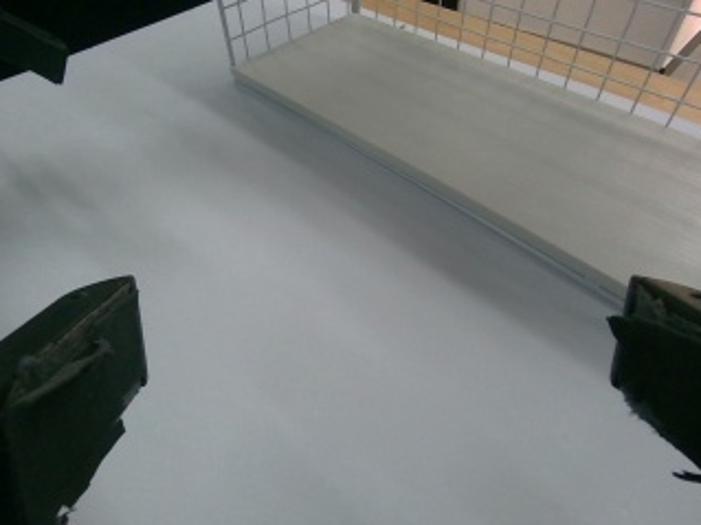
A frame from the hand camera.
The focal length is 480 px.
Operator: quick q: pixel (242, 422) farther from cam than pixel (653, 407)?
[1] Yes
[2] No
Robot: 1
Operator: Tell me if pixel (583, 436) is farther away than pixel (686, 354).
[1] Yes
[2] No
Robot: 1
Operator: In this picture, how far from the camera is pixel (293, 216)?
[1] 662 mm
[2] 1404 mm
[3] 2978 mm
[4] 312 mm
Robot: 4
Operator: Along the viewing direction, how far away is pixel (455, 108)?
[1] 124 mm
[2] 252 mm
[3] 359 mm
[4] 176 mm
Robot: 3
